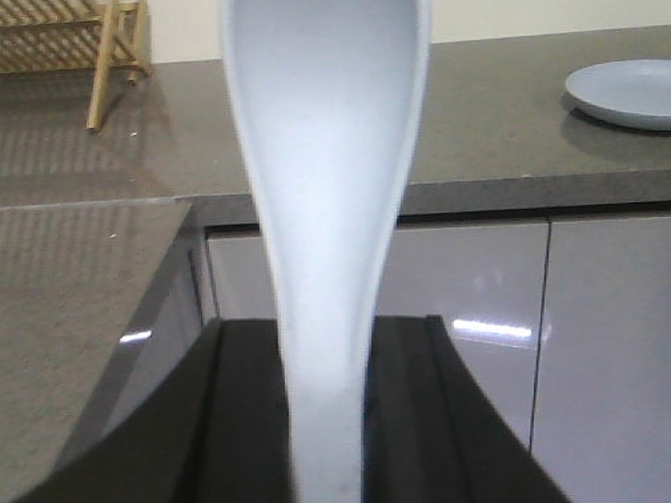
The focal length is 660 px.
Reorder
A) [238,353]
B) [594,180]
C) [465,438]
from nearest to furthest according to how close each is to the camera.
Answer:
[465,438] < [238,353] < [594,180]

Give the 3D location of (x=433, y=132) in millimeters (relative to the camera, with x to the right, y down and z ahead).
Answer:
(126, -154, 848)

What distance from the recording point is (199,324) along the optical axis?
825 mm

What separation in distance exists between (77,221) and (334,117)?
0.676 metres

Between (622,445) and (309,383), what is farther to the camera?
(622,445)

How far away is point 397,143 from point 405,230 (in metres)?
0.656

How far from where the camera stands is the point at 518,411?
906 millimetres

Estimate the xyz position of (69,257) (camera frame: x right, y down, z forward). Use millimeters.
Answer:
(-267, 6, 664)

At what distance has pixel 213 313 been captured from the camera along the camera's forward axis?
0.841 metres

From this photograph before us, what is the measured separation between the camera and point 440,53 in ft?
3.818

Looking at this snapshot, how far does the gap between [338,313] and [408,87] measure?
42mm

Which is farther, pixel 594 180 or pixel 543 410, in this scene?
pixel 543 410

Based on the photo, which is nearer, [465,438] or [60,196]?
[465,438]

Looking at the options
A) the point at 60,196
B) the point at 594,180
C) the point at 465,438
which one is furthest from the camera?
the point at 60,196

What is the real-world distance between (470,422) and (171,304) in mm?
634

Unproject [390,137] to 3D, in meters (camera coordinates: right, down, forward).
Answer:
(0.010, -0.020, 0.115)

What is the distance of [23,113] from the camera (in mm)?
1041

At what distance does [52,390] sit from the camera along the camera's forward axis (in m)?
0.498

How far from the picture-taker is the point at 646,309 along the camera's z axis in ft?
2.674

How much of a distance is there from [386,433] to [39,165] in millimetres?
879

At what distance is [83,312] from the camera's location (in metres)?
0.584

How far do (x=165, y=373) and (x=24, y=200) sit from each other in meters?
0.283

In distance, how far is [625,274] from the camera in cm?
79.1
